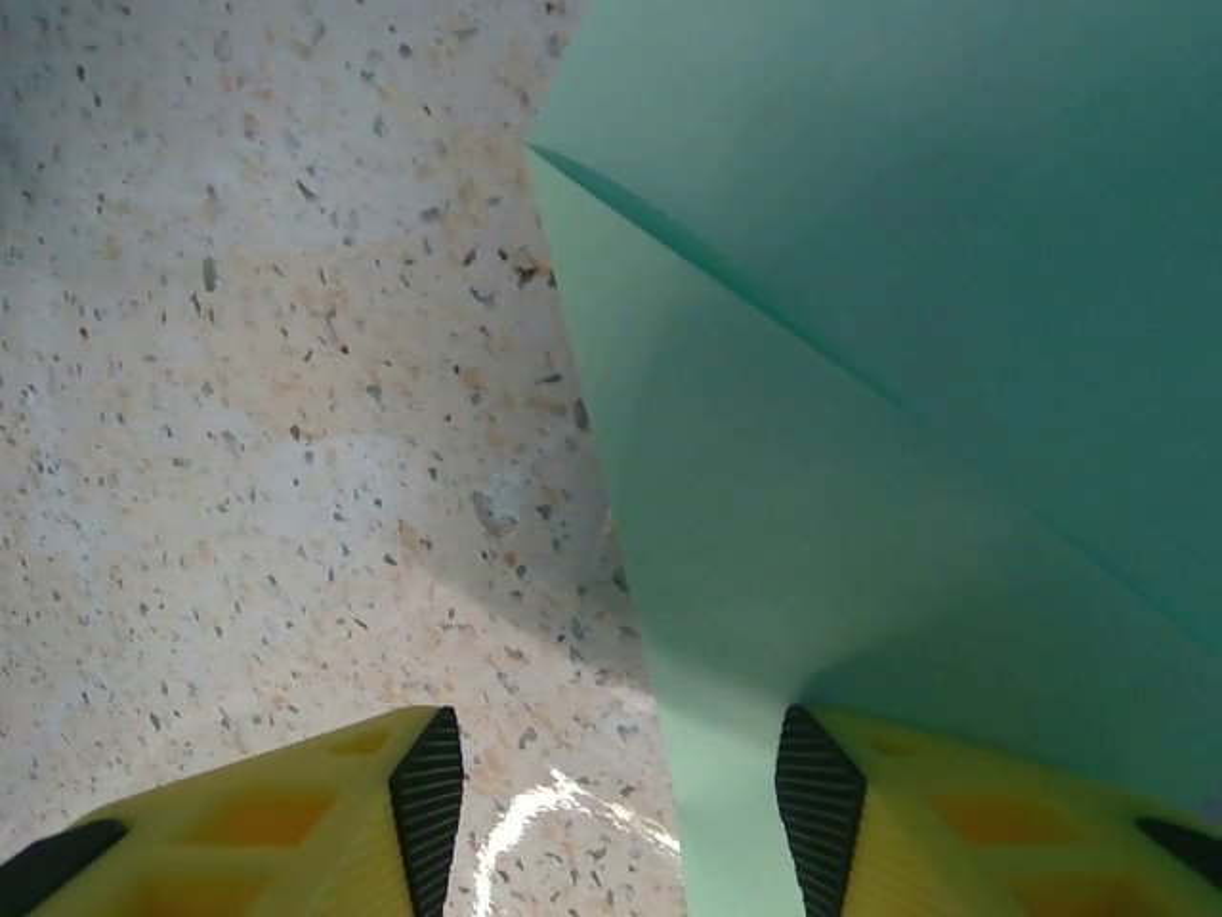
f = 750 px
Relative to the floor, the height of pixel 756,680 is 0 millimeters.
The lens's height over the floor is 82 millimeters.
